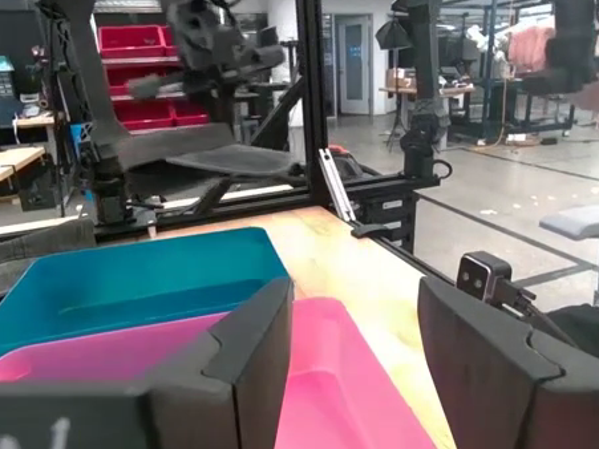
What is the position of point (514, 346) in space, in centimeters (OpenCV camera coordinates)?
(3.4, 1.9, 6.7)

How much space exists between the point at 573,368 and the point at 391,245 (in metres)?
0.58

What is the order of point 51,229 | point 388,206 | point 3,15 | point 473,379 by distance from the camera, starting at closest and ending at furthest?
point 473,379
point 51,229
point 388,206
point 3,15

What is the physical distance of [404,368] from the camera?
14.87 inches

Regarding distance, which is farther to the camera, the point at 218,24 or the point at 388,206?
the point at 388,206

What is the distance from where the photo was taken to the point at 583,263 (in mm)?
2294

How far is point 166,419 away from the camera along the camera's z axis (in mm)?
40

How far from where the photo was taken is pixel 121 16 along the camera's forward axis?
11.692 feet

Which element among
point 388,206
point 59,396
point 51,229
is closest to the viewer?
point 59,396

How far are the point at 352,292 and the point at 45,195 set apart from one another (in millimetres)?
1970

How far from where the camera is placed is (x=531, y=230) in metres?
2.74

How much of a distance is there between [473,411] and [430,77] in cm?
76.7

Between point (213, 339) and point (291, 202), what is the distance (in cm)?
75.8

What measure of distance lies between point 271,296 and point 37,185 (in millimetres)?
2384

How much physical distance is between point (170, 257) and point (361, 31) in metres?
4.70

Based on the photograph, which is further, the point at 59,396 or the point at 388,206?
the point at 388,206

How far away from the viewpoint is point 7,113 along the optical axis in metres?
3.66

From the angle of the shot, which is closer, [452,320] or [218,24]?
[452,320]

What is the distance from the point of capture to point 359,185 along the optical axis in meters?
0.87

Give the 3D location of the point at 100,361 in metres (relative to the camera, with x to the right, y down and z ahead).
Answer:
(-0.152, 0.105, 0.333)

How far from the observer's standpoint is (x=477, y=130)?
454.5 cm

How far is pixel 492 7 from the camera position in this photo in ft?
14.34

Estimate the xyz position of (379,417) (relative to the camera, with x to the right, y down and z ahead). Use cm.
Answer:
(5.3, 12.8, 28.1)
